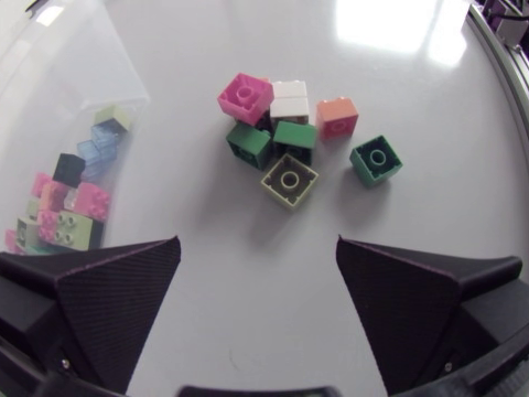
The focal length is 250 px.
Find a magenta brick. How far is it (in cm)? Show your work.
Location: (247, 97)
Opposite edges: (226, 87), (268, 108)
Span in pixels = √((268 − 226)² + (108 − 87)²) = 47 px
Physical span ≈ 3.7 cm
Distance from the camera = focal length × physical span ÷ span in pixels = 250 × 3.7 ÷ 47 = 19.7 cm
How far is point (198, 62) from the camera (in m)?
0.28
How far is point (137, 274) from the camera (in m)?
0.07
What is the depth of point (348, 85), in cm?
23.6
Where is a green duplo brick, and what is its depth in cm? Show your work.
Location: (249, 141)
Opposite edges: (231, 132), (270, 156)
Span in pixels = √((270 − 231)² + (156 − 132)²) = 46 px
Physical span ≈ 3.7 cm
Distance from the camera = focal length × physical span ÷ span in pixels = 250 × 3.7 ÷ 46 = 20.1 cm
